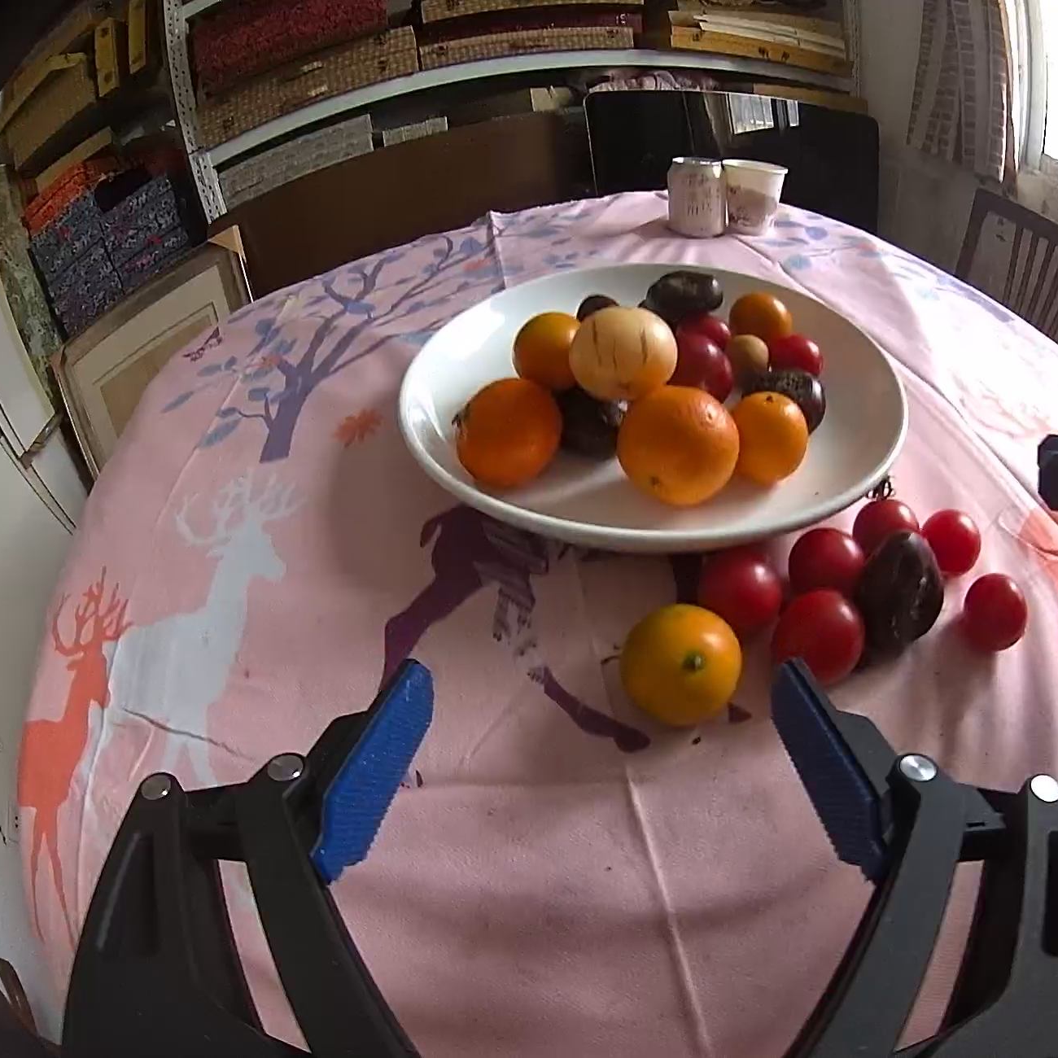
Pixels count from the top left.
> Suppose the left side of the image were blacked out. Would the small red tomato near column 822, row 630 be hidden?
no
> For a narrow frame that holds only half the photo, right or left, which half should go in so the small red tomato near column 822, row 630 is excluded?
left
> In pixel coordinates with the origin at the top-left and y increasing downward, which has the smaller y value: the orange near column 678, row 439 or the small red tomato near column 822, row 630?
the orange
